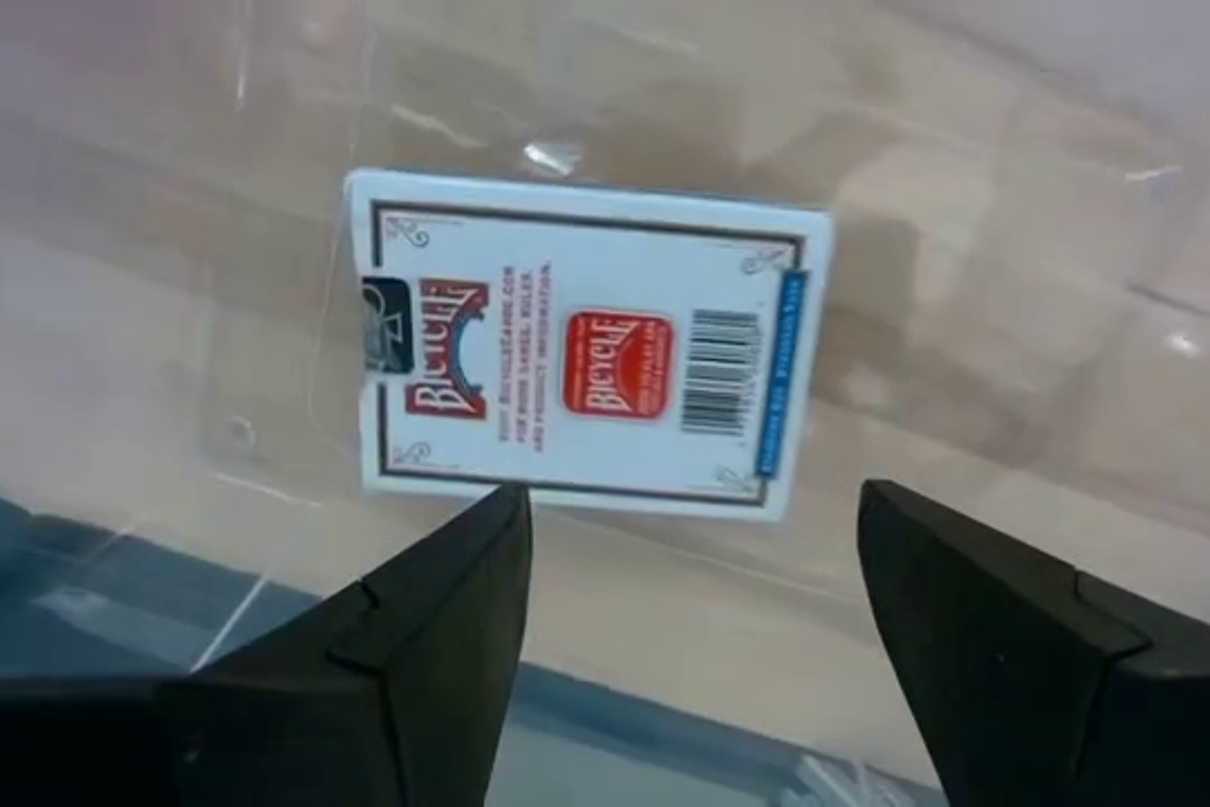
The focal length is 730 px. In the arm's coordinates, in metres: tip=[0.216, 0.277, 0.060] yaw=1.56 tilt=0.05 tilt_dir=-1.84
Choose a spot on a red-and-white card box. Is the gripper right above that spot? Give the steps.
Red-and-white card box: at (590, 348)
Where the gripper would land: (704, 416)
Offset right in the picture: about -0.023 m
Offset up in the picture: about 0.015 m
Picture right, in the arm's axes = (cos(yaw), sin(yaw)) = (cos(1.56), sin(1.56)) = (0.011, 1.000)
Picture up, in the arm's axes = (-sin(yaw), cos(yaw)) = (-1.000, 0.011)
Move = offset right * picture right + offset up * picture up = -0.023 * (0.011, 1.000) + 0.015 * (-1.000, 0.011) = (-0.015, -0.023) m
New position = tip + move = (0.216, 0.277) + (-0.015, -0.023) = (0.201, 0.254) m
Distance to move = sqrt((-0.015)^2 + (-0.023)^2) = 0.027 m
Lined up (within 0.02 m)? 0.027 >= 0.02, so no
